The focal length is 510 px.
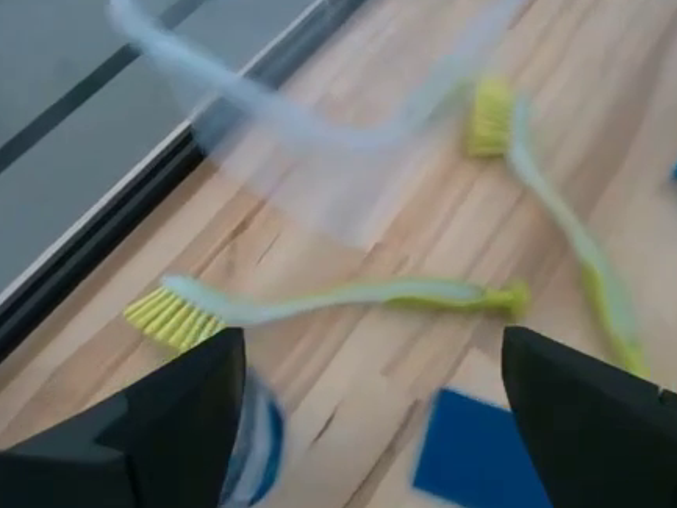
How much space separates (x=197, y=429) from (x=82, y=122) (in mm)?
1730

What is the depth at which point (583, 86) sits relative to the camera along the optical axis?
445 millimetres

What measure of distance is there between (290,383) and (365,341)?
57 mm

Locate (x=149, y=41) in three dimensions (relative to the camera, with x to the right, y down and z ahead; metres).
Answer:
(-0.098, -0.110, 0.263)

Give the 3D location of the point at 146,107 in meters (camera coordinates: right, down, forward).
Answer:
(-0.606, -0.462, 1.592)

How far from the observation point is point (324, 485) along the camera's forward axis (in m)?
0.30

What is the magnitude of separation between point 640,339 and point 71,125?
65.06 inches

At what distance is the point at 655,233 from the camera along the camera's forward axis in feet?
1.25

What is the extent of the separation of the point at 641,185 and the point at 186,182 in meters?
0.36

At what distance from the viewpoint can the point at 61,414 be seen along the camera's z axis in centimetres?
31.9

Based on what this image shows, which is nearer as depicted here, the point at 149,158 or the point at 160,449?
the point at 160,449

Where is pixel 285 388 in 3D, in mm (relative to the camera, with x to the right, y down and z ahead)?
(-35, 88, 328)

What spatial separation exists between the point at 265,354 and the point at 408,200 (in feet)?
0.52

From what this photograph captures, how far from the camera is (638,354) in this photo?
320 mm

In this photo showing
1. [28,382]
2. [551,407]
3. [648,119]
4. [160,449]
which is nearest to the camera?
[160,449]

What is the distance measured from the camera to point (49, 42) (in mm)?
1708

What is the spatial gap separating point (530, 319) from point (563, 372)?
0.937ft

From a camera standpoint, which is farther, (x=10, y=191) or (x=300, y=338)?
(x=10, y=191)

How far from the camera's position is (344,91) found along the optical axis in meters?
0.44

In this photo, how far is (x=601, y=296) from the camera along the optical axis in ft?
1.11

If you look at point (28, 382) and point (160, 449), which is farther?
point (28, 382)

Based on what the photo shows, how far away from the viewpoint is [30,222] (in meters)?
1.40

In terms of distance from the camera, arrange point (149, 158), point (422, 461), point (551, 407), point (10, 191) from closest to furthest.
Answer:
point (551, 407) < point (422, 461) < point (149, 158) < point (10, 191)
